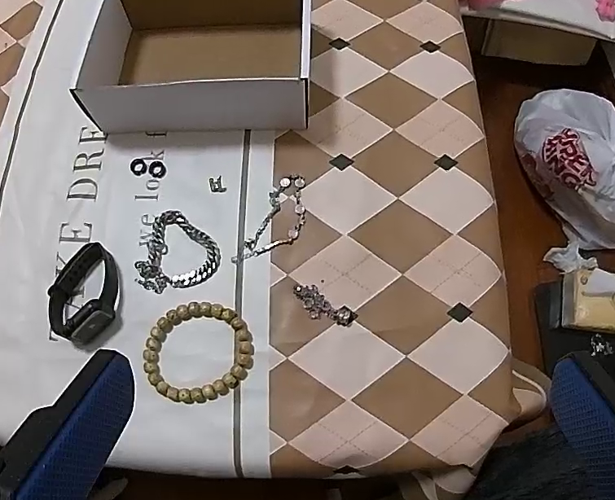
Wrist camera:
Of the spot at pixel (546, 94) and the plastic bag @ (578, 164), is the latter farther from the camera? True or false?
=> False
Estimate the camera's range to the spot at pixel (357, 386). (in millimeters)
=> It's 345 millimeters away.
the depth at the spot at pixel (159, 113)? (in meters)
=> 0.376 meters, roughly.
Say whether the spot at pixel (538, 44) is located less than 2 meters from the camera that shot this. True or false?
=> True
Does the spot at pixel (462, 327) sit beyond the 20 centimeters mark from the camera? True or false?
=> True
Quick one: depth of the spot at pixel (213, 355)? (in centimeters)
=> Depth: 35.3 centimeters.
